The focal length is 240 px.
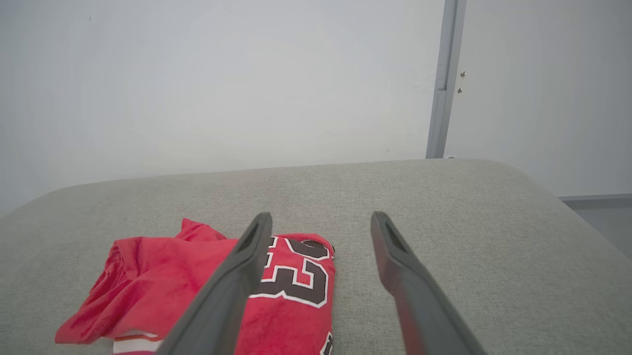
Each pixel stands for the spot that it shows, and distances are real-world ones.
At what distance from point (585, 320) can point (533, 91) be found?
59.2cm

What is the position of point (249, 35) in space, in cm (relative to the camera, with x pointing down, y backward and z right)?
(-31.1, -54.0, -14.8)

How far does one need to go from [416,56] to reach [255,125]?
0.42 meters

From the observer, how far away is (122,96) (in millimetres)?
619

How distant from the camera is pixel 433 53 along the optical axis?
54.1 centimetres

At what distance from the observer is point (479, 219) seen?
309 mm

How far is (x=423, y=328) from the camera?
0.201 feet

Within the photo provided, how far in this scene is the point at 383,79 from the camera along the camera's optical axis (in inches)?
22.58

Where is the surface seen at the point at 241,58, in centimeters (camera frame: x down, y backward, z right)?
(-27.1, -56.4, -17.1)

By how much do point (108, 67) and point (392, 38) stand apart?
677 millimetres

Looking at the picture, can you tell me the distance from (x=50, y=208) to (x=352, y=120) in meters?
0.69

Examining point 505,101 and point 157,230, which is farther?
point 505,101

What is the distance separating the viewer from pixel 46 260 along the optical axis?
1.072ft

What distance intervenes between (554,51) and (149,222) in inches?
34.75

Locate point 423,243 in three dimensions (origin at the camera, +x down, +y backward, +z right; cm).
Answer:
(7.8, -28.1, 12.4)

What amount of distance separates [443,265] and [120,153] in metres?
0.85

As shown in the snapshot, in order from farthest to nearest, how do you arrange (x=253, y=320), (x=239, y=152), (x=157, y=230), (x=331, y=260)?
(x=239, y=152) > (x=157, y=230) > (x=331, y=260) > (x=253, y=320)

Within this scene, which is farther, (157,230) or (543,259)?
(157,230)

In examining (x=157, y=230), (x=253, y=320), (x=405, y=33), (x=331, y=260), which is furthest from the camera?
(x=405, y=33)

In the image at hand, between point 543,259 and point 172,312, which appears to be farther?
point 543,259

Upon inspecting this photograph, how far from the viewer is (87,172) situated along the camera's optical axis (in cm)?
74.6

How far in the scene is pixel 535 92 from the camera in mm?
582

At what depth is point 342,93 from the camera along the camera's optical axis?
0.59 metres
